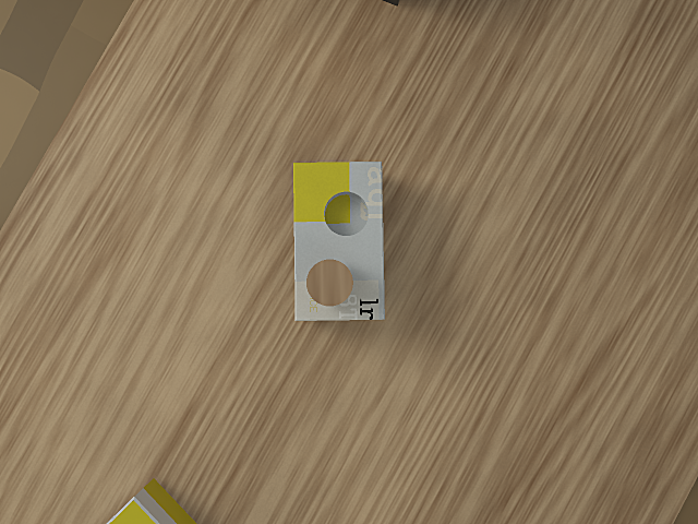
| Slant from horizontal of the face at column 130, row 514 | 0 deg |
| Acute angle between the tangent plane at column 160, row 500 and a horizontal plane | 90 deg |
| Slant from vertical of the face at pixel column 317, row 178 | 90 deg |
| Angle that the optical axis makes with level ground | 87 deg |
